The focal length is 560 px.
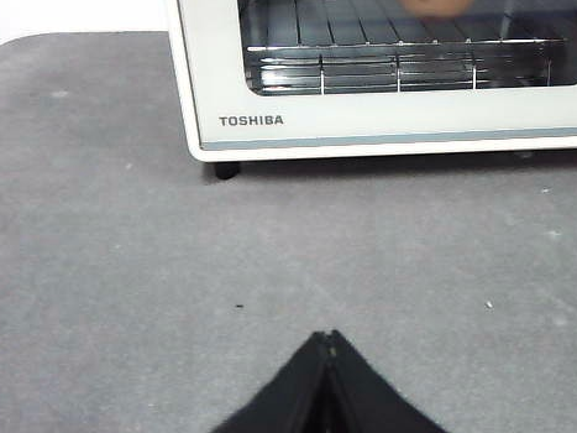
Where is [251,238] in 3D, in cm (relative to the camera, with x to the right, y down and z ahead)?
(-2.3, 1.4, 35.1)

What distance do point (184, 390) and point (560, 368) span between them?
0.17m

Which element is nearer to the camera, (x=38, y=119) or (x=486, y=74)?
(x=486, y=74)

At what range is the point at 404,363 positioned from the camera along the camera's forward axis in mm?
259

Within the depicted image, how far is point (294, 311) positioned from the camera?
0.29 m

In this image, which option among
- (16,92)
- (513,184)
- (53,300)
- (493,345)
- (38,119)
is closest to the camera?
(493,345)

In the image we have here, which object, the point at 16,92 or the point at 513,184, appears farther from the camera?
the point at 16,92

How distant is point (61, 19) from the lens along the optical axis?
29.20 inches

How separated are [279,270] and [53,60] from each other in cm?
47.1

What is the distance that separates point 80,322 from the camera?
0.976 ft

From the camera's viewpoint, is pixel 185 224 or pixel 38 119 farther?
pixel 38 119

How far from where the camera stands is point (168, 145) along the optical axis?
464mm

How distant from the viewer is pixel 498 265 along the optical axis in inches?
12.39

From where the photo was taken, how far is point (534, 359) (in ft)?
0.84

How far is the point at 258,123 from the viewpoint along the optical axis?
373 mm

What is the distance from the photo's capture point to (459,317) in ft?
0.93

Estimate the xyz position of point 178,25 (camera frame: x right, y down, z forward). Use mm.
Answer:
(-64, -112, 339)

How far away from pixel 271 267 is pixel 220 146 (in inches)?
4.00

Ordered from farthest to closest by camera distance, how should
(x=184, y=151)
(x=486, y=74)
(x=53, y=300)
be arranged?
(x=184, y=151)
(x=486, y=74)
(x=53, y=300)

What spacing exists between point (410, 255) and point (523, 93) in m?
0.14

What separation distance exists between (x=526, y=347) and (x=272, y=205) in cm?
18.6

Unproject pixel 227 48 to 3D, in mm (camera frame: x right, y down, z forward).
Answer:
(-36, -101, 347)

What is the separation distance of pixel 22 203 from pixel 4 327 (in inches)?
4.99
